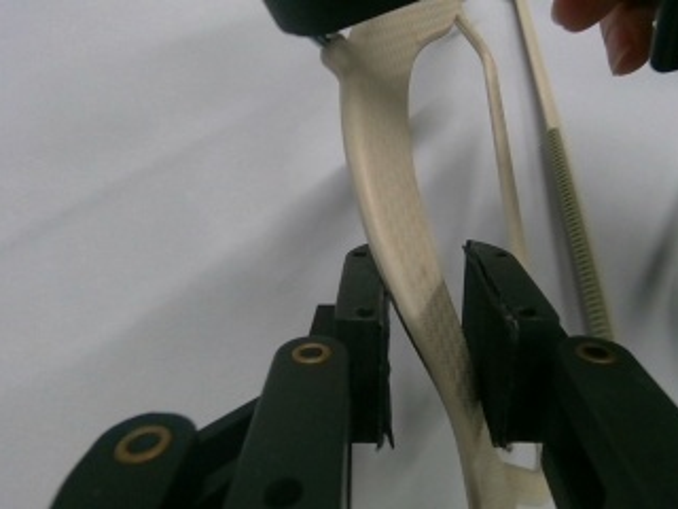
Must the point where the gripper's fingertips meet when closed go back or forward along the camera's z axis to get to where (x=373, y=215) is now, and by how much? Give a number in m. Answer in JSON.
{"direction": "back", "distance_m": 0.037}

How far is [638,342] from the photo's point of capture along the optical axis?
0.158 meters

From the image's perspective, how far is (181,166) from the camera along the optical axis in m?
0.147

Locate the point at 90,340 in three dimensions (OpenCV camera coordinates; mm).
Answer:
(-59, 21, 115)

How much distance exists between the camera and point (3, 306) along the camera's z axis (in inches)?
4.50

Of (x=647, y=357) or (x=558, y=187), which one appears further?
(x=558, y=187)

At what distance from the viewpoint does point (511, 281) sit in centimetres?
8.2

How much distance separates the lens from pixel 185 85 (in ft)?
0.539

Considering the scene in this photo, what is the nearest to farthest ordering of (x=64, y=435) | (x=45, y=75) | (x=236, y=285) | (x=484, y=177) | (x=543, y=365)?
(x=543, y=365) < (x=64, y=435) < (x=236, y=285) < (x=45, y=75) < (x=484, y=177)

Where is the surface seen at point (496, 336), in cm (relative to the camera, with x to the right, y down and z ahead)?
(2.7, 1.4, 7.6)

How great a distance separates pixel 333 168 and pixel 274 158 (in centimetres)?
2.1

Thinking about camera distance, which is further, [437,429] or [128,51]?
[128,51]

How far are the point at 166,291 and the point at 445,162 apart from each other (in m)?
0.112

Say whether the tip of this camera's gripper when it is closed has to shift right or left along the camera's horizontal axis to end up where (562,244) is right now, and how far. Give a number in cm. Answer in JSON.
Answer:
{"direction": "right", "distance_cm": 6.8}

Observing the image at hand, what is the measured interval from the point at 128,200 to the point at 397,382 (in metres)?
0.091

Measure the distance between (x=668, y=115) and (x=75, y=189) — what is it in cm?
29.2

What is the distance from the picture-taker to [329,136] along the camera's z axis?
0.555 ft

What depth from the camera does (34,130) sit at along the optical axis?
0.460 feet

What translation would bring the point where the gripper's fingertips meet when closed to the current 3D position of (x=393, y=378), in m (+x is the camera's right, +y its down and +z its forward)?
(-0.005, 0.026, 0.010)

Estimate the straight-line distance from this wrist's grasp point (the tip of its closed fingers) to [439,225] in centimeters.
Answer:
5.4

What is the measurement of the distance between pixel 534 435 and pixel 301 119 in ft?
0.434

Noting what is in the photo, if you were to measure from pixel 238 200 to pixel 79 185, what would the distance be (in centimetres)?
4.3

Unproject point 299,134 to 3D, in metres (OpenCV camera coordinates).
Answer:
(-0.014, -0.043, 0.166)

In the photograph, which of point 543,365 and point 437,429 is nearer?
point 543,365

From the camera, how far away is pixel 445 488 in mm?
117

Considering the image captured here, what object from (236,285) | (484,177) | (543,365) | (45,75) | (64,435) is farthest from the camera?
(484,177)

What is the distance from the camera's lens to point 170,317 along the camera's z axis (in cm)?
12.3
